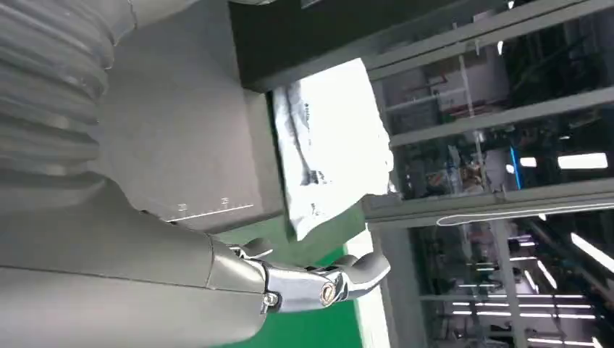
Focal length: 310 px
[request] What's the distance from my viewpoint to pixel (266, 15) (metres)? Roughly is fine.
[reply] Estimated at 0.32 m.
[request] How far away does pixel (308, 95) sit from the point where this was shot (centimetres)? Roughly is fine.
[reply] Around 40 cm.
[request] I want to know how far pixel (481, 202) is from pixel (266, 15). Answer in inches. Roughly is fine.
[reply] About 82 in, straight-line.
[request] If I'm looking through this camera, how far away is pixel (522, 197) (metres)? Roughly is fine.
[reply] Its depth is about 1.91 m.
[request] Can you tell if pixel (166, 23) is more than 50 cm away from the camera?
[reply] nope
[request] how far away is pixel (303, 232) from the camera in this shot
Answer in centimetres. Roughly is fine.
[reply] About 44 cm.
